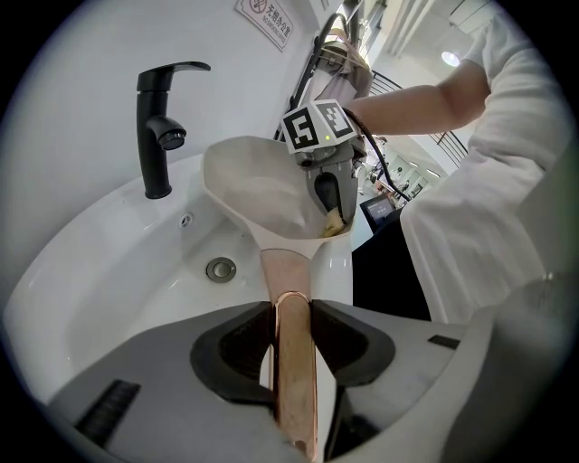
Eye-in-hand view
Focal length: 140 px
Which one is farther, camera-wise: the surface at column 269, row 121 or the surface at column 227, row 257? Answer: The surface at column 269, row 121
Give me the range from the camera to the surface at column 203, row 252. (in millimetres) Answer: 245 mm
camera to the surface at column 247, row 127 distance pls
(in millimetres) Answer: 387 mm
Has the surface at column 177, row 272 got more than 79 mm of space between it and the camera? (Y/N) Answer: Y
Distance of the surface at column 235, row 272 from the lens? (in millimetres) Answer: 247 mm
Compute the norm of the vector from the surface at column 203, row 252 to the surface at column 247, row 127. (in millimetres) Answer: 423 mm
